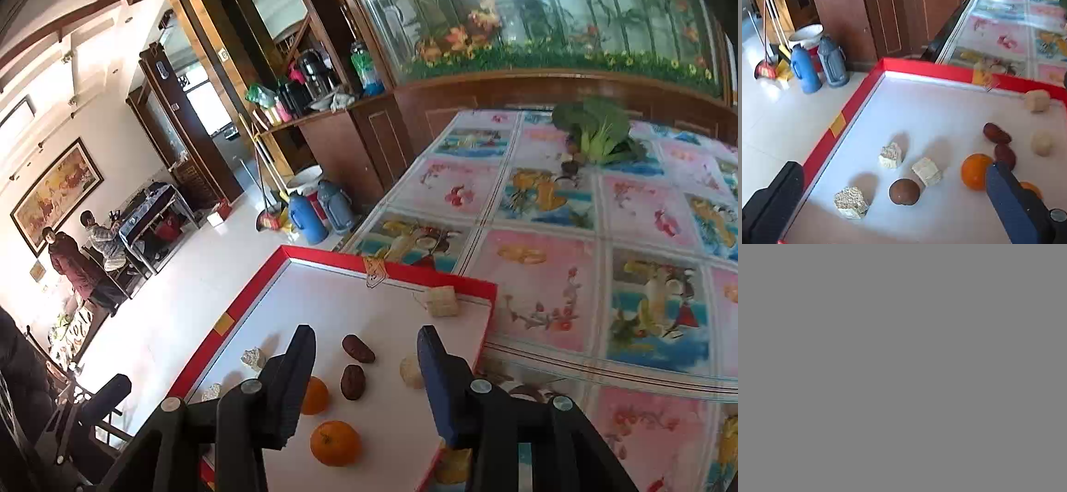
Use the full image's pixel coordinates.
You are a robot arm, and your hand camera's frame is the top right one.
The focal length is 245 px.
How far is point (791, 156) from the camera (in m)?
1.29
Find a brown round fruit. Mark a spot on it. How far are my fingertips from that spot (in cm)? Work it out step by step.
Where the fingertips would meet: pixel (892, 162), depth ≈ 13.1 cm
Brown round fruit: pixel (904, 191), depth ≈ 19.0 cm
Ahead = object depth - fingertip depth = 19.0 - 13.1 = 5.9 cm
Right of the fingertips ≈ 0.9 cm
Down from the fingertips ≈ 4.1 cm
Straight-line distance = sqrt(ahead^2 + right^2 + down^2) = sqrt(5.9^2 + 0.9^2 + 4.1^2) = 7.2 cm
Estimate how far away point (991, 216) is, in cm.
17.6
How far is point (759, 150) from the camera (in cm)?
135.8
